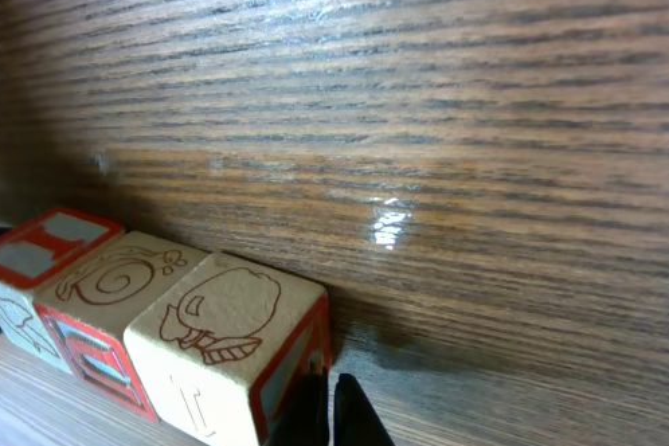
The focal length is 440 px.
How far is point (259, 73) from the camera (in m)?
0.073
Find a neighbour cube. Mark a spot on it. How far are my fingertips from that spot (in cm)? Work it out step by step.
Where the fingertips would meet: at (329, 394), depth ≈ 9.5 cm
Neighbour cube: at (225, 341), depth ≈ 8.0 cm
Ahead = object depth − fingertip depth = 8.0 − 9.5 = -1.5 cm
Right of the fingertips ≈ -1.9 cm
Down from the fingertips ≈ -1.5 cm
Distance = √(ahead² + right² + down²) = √((-1.5)² + (-1.9)² + (-1.5)²) = 2.8 cm
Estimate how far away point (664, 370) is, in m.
0.068
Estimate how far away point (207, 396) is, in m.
0.079
